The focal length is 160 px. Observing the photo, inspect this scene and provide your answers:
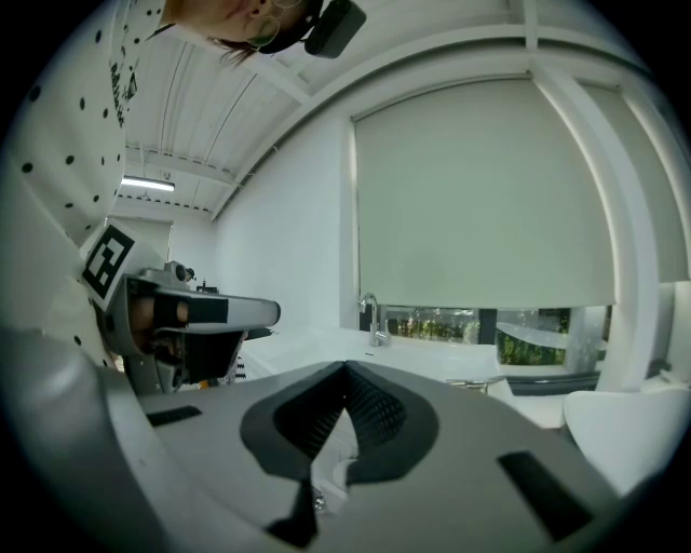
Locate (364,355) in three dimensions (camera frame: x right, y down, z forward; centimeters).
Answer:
(7.6, 33.6, 67.4)

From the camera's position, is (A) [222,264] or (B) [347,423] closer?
(B) [347,423]

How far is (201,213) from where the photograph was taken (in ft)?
8.823

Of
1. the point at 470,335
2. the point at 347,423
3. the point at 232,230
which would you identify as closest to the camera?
the point at 347,423

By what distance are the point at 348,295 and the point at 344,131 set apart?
125.1 centimetres

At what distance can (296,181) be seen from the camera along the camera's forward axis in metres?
1.209

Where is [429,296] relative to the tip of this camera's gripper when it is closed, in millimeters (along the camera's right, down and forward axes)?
(433, 34, 683)

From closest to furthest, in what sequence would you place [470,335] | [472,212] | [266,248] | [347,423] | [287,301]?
[347,423]
[472,212]
[470,335]
[287,301]
[266,248]

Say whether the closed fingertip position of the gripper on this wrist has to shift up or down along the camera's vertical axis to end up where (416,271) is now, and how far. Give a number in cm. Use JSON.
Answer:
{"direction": "up", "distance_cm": 9.6}

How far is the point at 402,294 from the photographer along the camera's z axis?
2.871 feet

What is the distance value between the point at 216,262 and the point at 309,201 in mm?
2936

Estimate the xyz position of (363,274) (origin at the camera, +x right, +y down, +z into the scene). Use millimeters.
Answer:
(103, -31, 1027)

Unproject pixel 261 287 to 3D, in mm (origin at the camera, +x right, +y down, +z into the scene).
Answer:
(-838, 80, 1483)

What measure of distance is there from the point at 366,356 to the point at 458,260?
632 mm

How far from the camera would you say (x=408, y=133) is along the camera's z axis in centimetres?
82.1

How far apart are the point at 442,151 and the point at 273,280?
1.545 metres

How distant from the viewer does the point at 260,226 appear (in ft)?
5.083

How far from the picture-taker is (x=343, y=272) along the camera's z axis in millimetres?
962

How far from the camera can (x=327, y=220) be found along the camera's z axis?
98.7 centimetres

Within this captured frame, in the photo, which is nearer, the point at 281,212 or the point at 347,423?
the point at 347,423

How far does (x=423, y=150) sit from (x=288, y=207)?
1.079 metres

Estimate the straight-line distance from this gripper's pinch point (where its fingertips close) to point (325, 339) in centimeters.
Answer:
79.8

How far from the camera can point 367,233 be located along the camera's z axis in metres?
1.011

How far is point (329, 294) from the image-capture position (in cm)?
96.1

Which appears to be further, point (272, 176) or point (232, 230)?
point (232, 230)

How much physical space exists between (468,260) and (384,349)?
579 mm

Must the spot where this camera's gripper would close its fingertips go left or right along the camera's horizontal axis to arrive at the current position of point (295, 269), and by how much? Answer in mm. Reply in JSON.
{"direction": "left", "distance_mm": 377}
